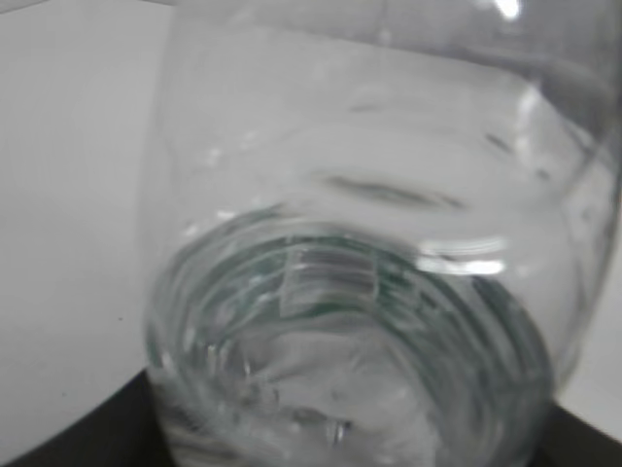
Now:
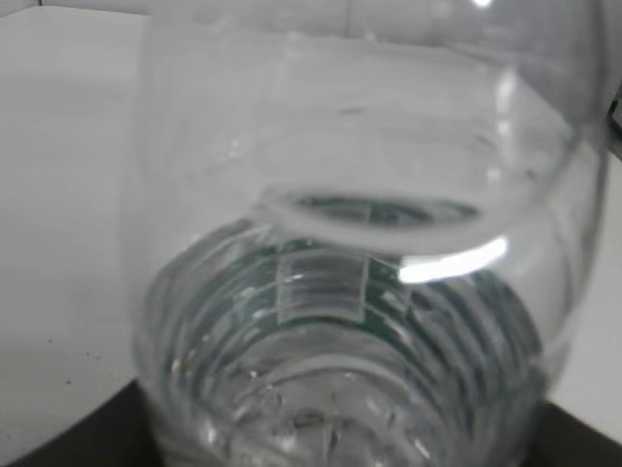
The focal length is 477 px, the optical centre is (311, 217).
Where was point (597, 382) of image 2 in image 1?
[592, 368]
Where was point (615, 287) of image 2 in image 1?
[616, 290]
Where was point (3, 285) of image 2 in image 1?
[60, 232]
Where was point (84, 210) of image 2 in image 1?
[130, 177]
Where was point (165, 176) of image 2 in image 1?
[204, 154]
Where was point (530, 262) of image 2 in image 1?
[538, 260]
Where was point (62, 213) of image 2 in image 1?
[111, 177]
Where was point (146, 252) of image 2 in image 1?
[187, 217]
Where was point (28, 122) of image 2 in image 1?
[79, 95]
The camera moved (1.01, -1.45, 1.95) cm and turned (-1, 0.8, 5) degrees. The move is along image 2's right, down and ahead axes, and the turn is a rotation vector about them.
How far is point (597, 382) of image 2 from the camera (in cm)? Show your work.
Same point in image 1: (592, 368)
Lens distortion: small
Corrected for the turn = (592, 368) rotated by (1, -0.8, -5) degrees = (593, 333)
Shift in y = 333 − 382 = -49 px
Pixels from centre = 333 − 217 = 116 px
Depth = (focal length × move down − pixels from centre × move ahead) ÷ shift = (477 × (-1.45) − 116 × 1.95) ÷ (-49) = (-691.65 − 226.2) ÷ (-49) = -917.85 ÷ (-49) = 18.7 cm
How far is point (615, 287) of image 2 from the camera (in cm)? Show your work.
Same point in image 1: (616, 290)
Lens distortion: small
Corrected for the turn = (616, 290) rotated by (1, -0.8, -5) degrees = (611, 255)
Shift in y = 255 − 287 = -32 px
Pixels from centre = 255 − 217 = 38 px
Depth = (focal length × move down − pixels from centre × move ahead) ÷ shift = (477 × (-1.45) − 38 × 1.95) ÷ (-32) = (-691.65 − 74.1) ÷ (-32) = -765.75 ÷ (-32) = 23.9 cm
